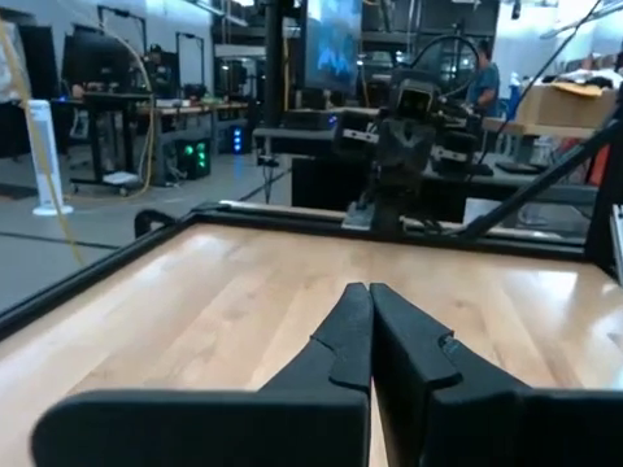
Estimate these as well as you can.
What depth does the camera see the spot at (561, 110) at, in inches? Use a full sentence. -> The estimated depth of the spot at (561, 110) from the camera is 71.6 in.
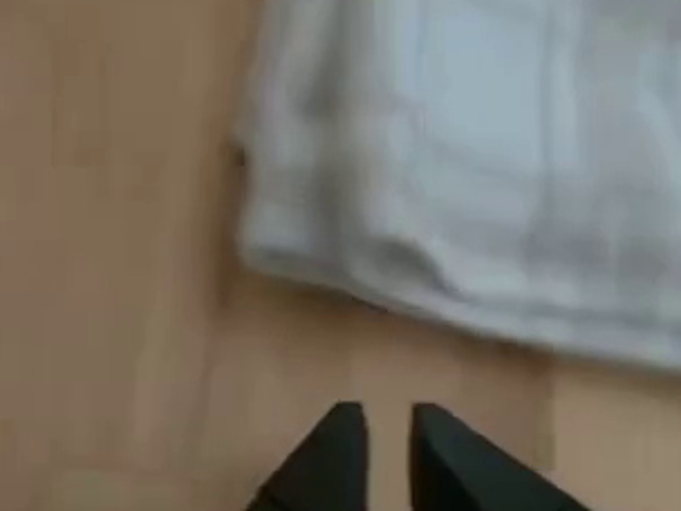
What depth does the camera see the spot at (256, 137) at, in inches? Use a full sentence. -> The estimated depth of the spot at (256, 137) from the camera is 5.8 in.
